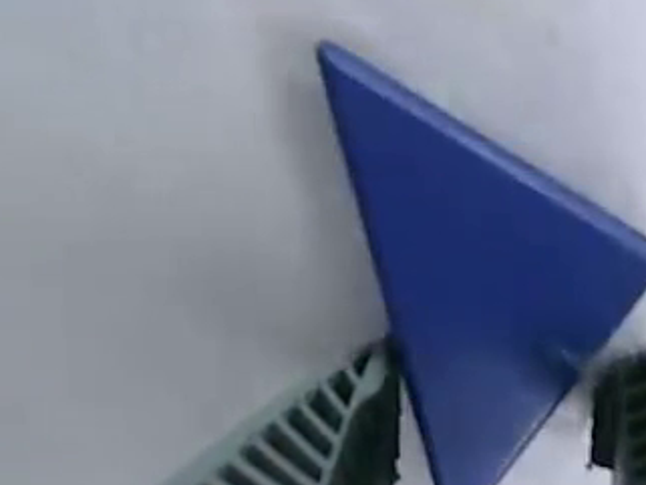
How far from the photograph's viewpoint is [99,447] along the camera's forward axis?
0.129 meters

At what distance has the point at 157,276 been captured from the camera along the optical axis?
0.389ft

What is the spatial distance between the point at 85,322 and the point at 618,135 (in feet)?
0.234

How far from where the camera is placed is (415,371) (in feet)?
0.375

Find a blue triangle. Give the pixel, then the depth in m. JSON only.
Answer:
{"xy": [479, 258], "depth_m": 0.107}

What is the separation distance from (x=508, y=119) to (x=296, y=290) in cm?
3.4

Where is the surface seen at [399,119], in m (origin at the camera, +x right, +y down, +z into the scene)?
(0.009, -0.014, 0.103)

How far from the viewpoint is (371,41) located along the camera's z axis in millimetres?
104

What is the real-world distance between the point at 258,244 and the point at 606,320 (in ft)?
0.144

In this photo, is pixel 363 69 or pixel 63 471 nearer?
pixel 363 69

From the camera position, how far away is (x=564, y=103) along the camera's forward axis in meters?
0.104

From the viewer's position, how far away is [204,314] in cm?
12.0

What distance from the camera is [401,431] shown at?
120mm

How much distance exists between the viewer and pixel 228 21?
0.106m

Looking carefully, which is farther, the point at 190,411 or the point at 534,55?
the point at 190,411

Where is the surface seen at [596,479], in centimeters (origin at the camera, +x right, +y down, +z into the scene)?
(3.7, 3.3, 12.2)
